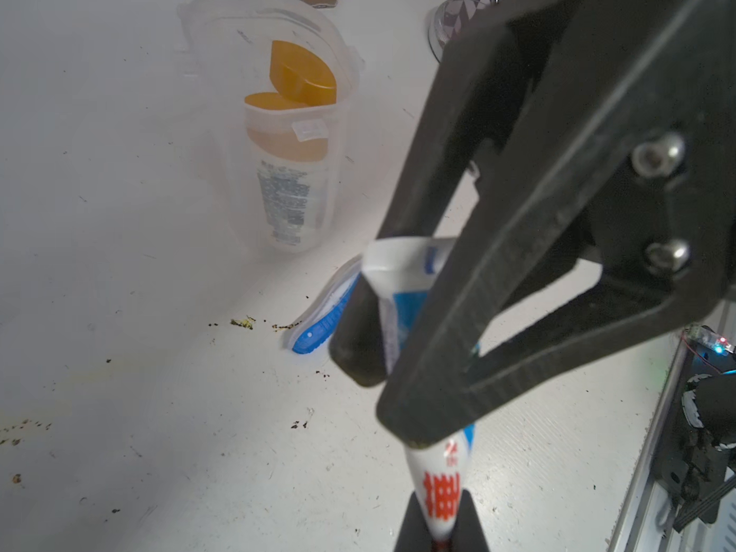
Operator: Checking: how far is the table seen at (x=50, y=233) from my camera right now?
(A) 0.276 m
(B) 0.159 m
(C) 0.840 m
(D) 0.482 m
Robot: A
Operator: Based on this photo, what's the distance between the spot at (x=359, y=447) and the open cup seen at (x=292, y=192)?
(A) 0.051 m
(B) 0.305 m
(C) 0.093 m
(D) 0.169 m
Robot: D
Operator: how far between the spot at (x=721, y=41) and the spot at (x=435, y=208)
(A) 0.052 m
(B) 0.100 m
Robot: A
